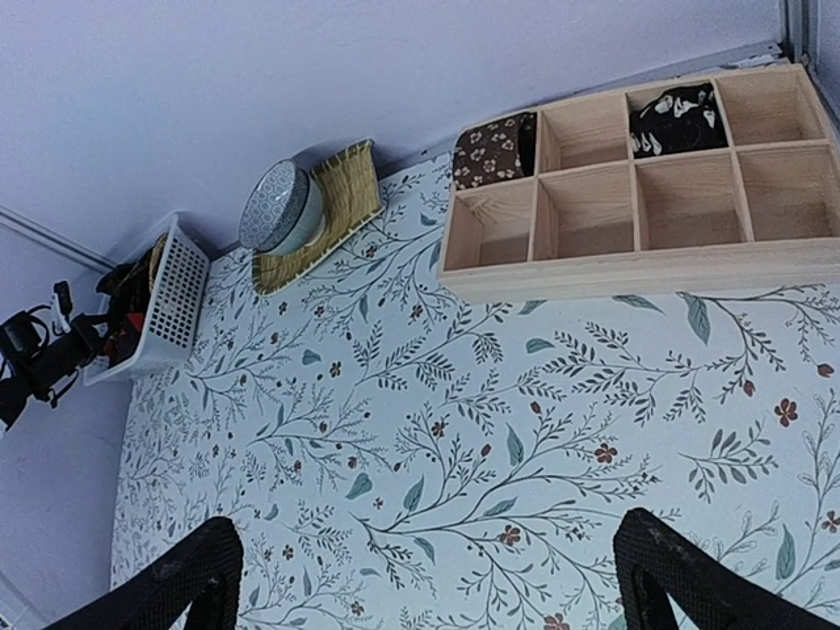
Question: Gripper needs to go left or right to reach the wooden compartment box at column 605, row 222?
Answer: Right

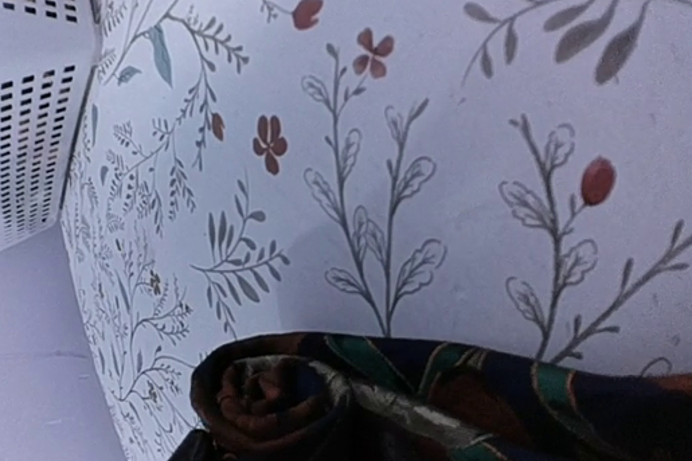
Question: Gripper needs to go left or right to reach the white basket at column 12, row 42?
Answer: Left

